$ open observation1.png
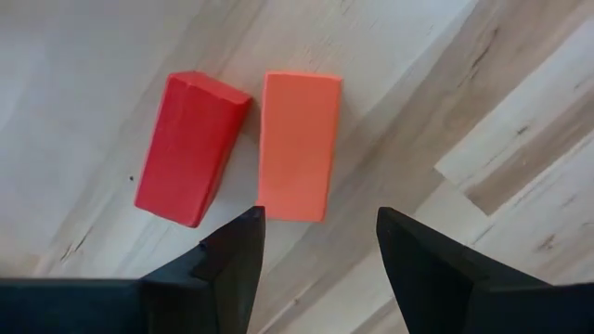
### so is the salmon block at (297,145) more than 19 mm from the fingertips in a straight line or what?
Yes

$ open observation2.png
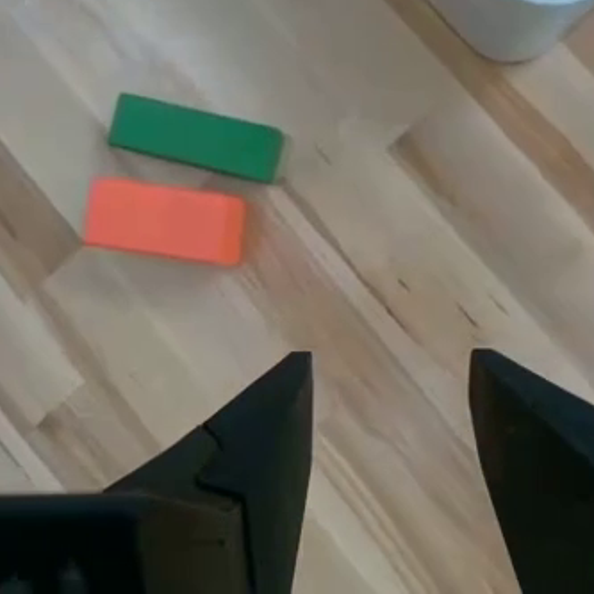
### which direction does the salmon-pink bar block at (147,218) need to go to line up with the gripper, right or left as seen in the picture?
right

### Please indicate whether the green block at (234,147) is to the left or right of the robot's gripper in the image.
left

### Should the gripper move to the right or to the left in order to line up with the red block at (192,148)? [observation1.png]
left

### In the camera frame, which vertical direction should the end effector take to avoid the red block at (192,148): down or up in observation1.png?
down

